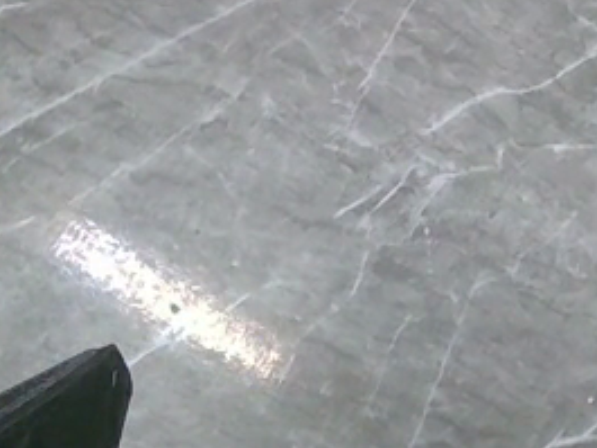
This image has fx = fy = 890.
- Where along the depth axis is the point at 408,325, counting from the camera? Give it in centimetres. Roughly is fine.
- 36cm
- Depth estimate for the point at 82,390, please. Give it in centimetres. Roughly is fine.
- 13cm
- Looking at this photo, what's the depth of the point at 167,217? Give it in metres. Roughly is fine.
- 0.36m
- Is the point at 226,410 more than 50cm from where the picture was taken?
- no
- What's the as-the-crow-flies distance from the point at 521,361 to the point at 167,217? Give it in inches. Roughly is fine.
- 6in
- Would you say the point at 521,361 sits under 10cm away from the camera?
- no
